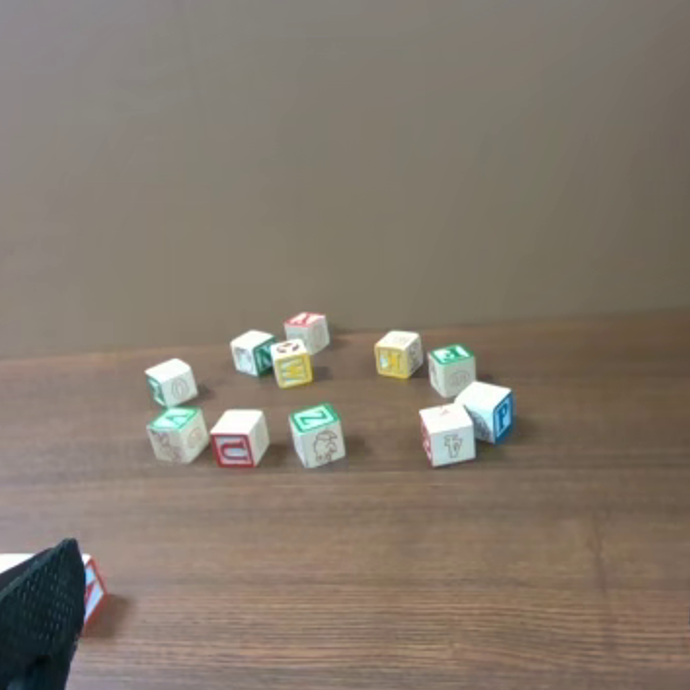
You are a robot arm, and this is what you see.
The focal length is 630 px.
Q: The green-and-white cube near <314, 421> width? In metres, please. Leave out the unit.
A: 0.035
Q: Estimate how far from the lens the green-and-white cube near <314, 421> is. In metres, please. Leave out the unit.
A: 0.440
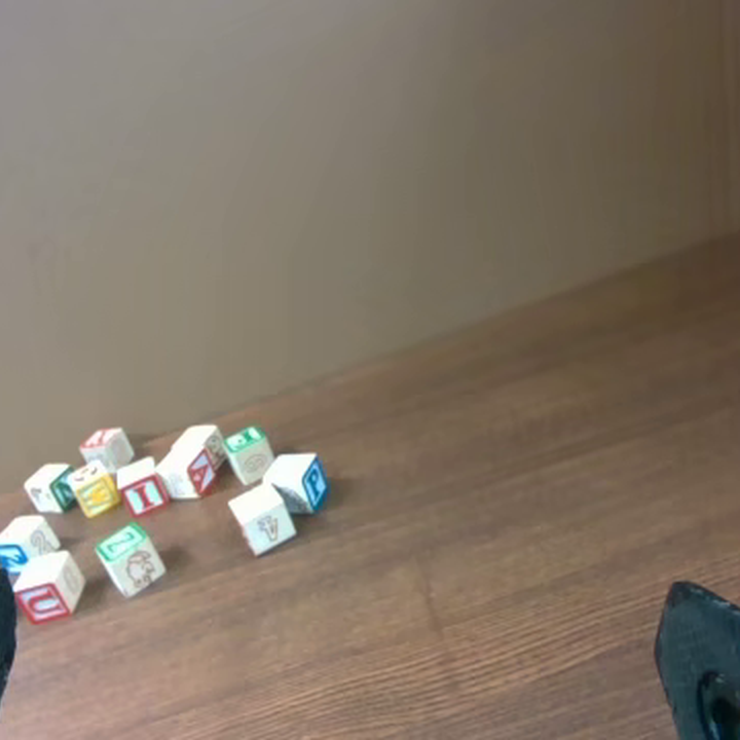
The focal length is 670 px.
Q: The baseball cube near <126, 551> width? In metres, please. Leave out the unit.
A: 0.031
Q: Estimate how far from the lens the green-and-white cube near <249, 453> is. In metres, please. Leave out the unit.
A: 0.504
